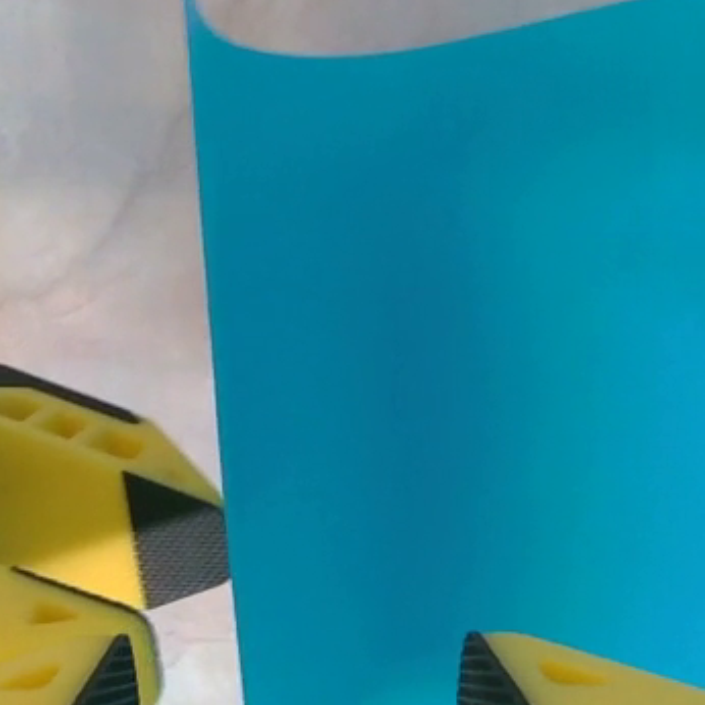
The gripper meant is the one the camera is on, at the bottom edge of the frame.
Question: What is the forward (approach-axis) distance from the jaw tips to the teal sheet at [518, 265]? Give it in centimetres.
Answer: About 8 cm.

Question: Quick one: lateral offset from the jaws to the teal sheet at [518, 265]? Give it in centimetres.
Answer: 4 cm to the right.

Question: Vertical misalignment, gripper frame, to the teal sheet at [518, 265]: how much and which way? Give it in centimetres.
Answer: 2 cm up.

